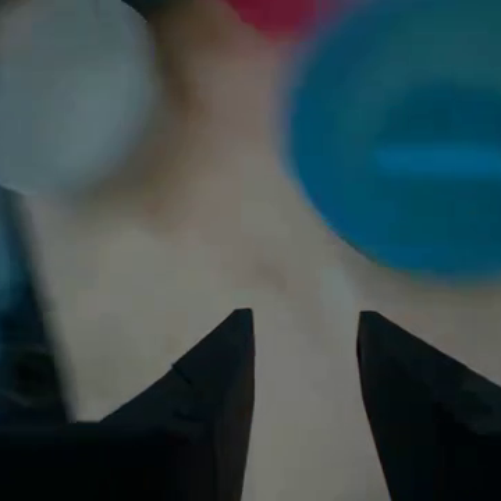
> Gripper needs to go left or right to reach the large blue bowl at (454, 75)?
Right!
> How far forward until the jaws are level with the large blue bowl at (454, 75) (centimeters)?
Close to 17.5 cm.
